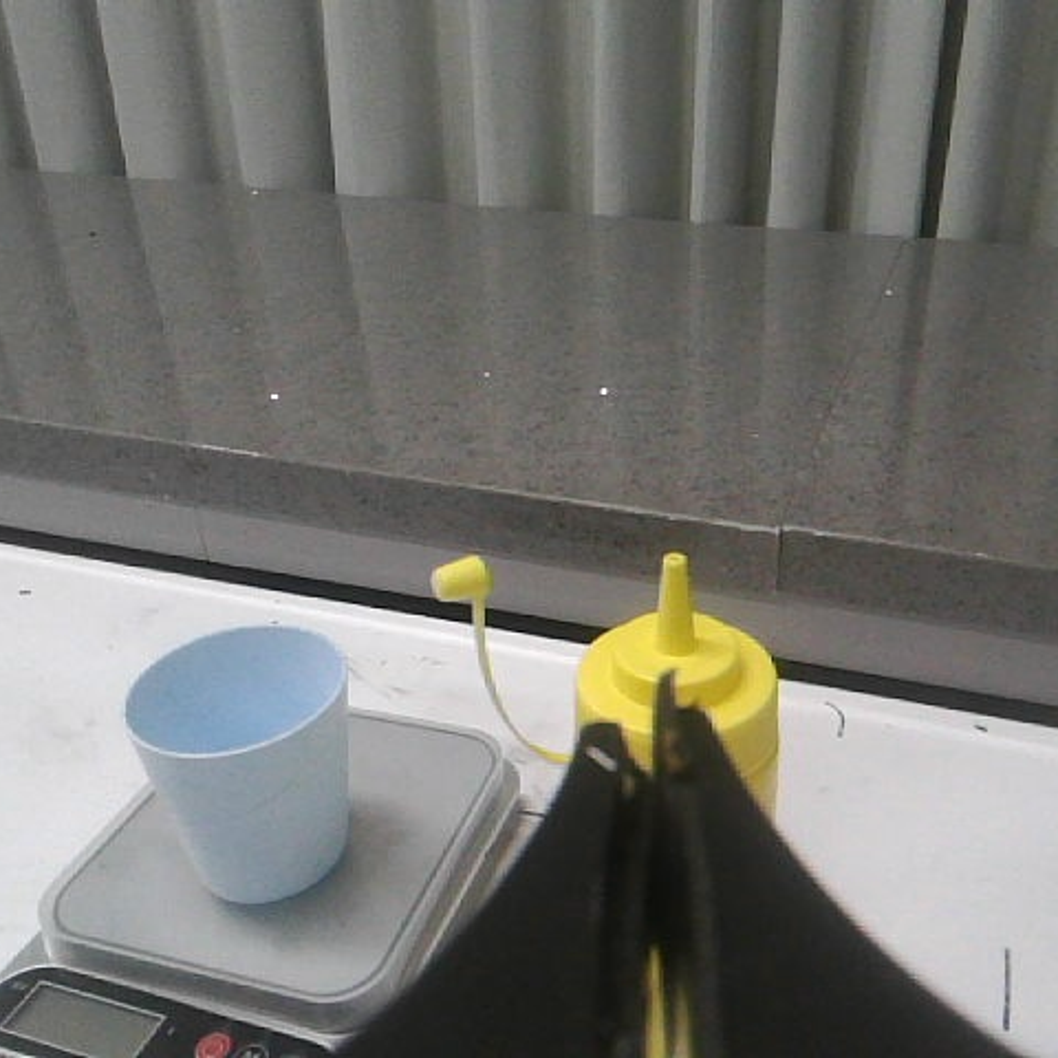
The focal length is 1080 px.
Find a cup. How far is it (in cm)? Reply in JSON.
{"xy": [234, 717], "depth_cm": 41.5}
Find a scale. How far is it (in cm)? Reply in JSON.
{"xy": [142, 968], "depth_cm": 39.2}
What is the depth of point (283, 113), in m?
1.256
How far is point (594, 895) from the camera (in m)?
0.079
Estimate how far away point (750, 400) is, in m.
0.700
